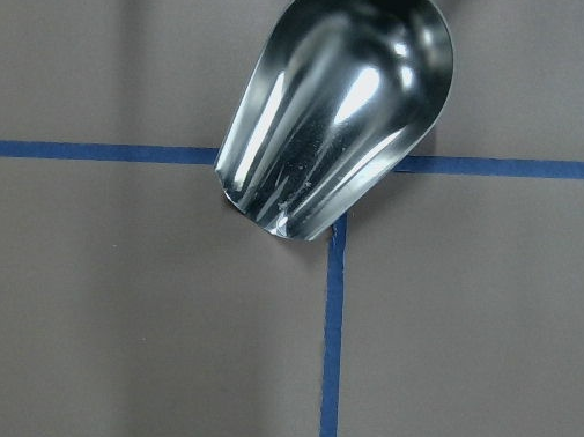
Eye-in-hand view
Between the metal scoop @ 337,98 and the spot at 496,358, what's the distance?
=> 0.174 m
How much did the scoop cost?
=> Can't tell from the photo.
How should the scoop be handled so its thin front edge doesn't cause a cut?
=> Grip it away from the front edge.
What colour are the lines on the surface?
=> The lines are blue.
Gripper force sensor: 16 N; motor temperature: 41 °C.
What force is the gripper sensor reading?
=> The gripper force sensor reads 16 N.
Camera-to-metal scoop @ 337,98 range?
=> The depth is 0.290 m.
